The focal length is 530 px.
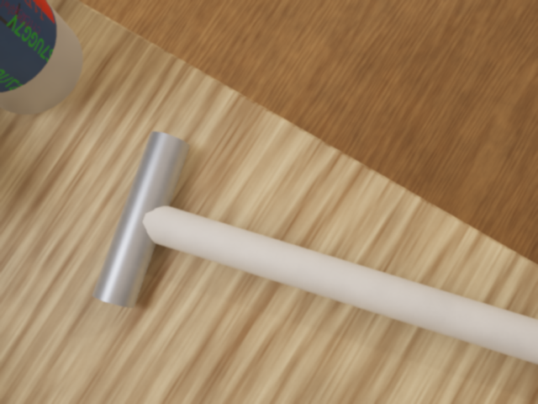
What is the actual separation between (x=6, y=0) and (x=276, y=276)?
0.214 metres

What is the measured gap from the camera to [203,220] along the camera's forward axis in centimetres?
32.9

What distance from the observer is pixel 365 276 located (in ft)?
1.027

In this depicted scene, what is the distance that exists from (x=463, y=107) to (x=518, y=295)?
34.82 inches

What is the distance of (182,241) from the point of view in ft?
1.066

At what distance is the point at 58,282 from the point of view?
1.148 feet

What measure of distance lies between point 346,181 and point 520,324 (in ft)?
0.437

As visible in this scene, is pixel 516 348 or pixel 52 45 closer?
pixel 516 348

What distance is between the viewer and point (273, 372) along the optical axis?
12.99 inches

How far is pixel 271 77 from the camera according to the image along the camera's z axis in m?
1.174

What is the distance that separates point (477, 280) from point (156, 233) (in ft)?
0.665

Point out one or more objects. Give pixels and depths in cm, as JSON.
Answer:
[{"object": "hammer", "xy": [285, 263], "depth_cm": 31.6}]

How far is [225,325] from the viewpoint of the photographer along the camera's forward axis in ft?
1.106

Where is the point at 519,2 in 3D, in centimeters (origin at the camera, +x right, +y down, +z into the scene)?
(55.3, -43.8, 116.3)

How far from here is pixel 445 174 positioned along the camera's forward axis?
1.108 m

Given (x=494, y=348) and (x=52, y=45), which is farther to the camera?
(x=52, y=45)

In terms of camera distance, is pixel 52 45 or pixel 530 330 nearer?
pixel 530 330

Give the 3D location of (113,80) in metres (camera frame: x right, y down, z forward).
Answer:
(-0.110, -0.086, 0.373)
